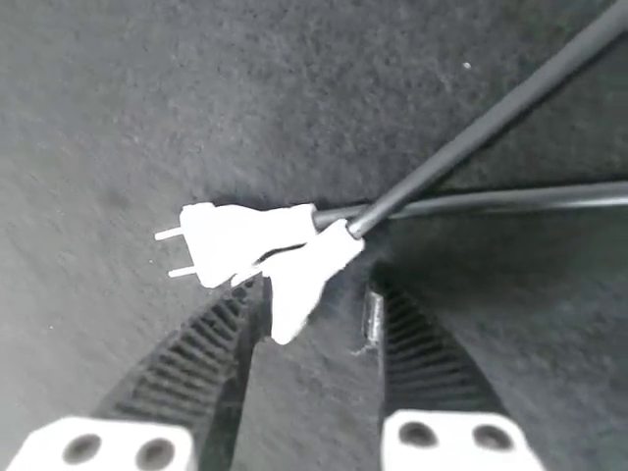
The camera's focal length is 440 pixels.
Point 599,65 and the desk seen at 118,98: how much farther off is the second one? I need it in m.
0.067
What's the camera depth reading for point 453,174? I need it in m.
0.099
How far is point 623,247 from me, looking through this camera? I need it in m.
0.087
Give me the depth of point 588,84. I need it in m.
0.081
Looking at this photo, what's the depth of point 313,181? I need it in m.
0.118
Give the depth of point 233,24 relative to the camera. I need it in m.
0.114
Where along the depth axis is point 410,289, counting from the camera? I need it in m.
0.115
